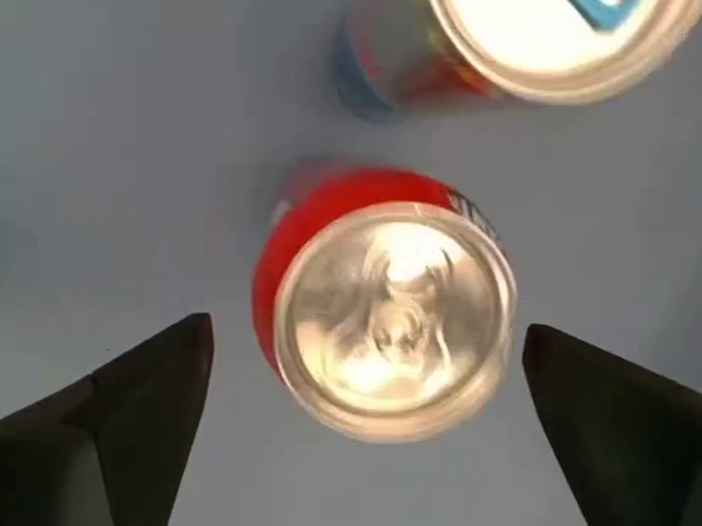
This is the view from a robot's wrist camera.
What lateral correction lines the TCP up with the can at x=383, y=279, in millimeters?
2 millimeters right.
